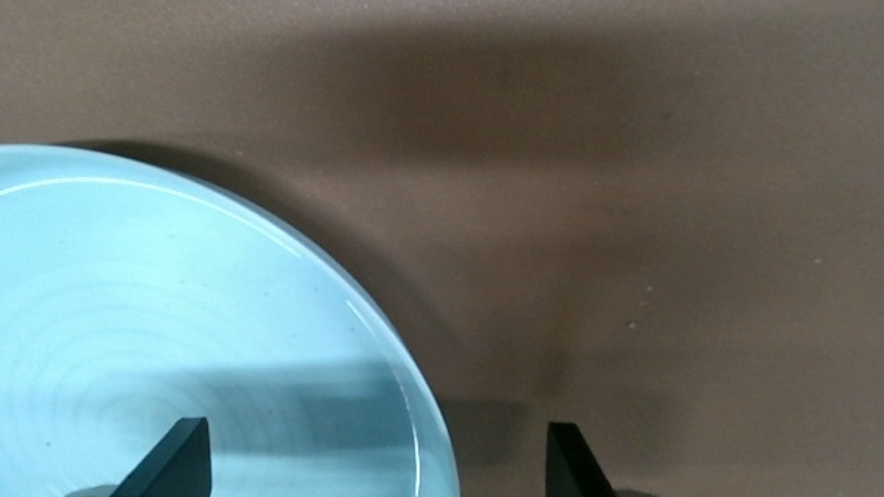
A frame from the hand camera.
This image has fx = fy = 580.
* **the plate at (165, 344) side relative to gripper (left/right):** left
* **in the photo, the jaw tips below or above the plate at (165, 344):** below
